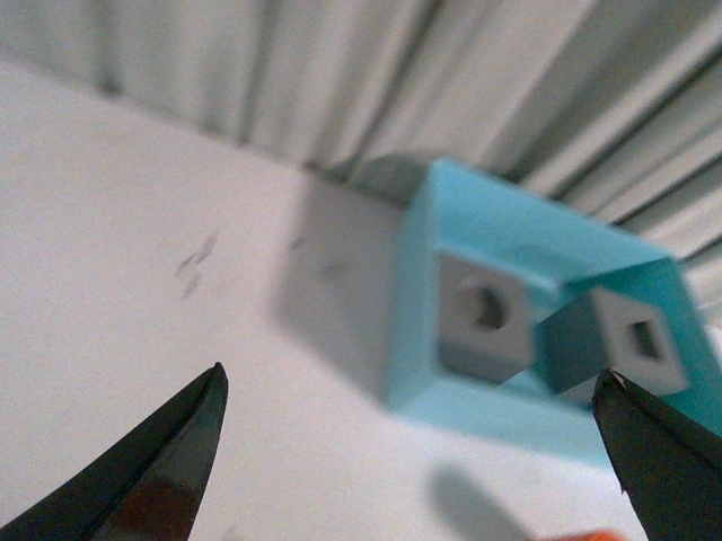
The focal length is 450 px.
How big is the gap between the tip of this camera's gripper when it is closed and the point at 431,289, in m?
0.24

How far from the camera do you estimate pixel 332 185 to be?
50.9cm

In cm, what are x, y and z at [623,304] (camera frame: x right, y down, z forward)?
(26.0, 2.7, 44.3)

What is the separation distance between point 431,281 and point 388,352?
9.5 centimetres

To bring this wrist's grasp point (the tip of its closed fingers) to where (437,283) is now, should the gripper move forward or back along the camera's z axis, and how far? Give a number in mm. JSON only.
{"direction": "forward", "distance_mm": 269}

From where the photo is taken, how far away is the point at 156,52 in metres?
0.41

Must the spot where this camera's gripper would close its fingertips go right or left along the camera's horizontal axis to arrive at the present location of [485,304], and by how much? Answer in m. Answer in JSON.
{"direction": "right", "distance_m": 0.098}

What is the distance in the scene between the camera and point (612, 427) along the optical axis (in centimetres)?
9.4

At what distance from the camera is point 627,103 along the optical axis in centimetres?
39.3

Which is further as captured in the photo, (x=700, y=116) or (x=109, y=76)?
(x=109, y=76)

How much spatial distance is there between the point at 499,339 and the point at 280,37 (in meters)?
0.31

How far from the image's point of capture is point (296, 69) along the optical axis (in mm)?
398

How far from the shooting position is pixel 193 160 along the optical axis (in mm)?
456

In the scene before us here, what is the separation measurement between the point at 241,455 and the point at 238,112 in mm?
328

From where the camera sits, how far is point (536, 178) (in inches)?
18.50

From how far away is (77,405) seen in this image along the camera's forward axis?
302 mm

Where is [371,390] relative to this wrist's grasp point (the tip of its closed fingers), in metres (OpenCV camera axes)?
(0.001, 0.076, 0.286)

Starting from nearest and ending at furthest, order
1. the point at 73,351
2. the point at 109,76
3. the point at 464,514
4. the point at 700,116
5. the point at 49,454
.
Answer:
the point at 49,454 → the point at 73,351 → the point at 464,514 → the point at 700,116 → the point at 109,76

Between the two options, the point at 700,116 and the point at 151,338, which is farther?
the point at 700,116

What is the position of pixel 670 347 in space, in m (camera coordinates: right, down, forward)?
(0.300, 0.068, 0.432)

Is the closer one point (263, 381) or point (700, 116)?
point (263, 381)

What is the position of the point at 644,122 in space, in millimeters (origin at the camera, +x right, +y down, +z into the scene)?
(269, -147, 422)

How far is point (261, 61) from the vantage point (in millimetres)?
404

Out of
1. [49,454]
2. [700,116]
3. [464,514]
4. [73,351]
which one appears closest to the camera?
[49,454]

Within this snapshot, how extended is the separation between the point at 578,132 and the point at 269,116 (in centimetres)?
30.0

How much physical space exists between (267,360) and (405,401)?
116 millimetres

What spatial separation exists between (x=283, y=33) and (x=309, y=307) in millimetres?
235
